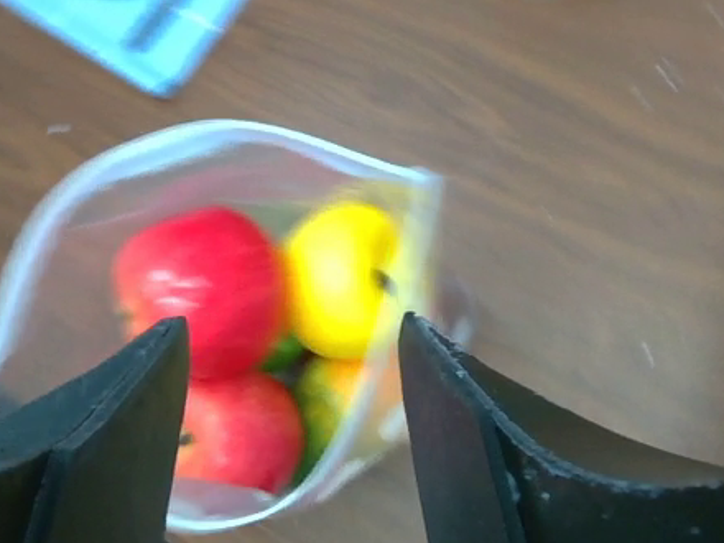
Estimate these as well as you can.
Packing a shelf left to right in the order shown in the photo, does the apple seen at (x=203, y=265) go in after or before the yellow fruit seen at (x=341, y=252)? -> before
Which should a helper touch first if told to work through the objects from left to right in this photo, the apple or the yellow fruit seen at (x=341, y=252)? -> the apple
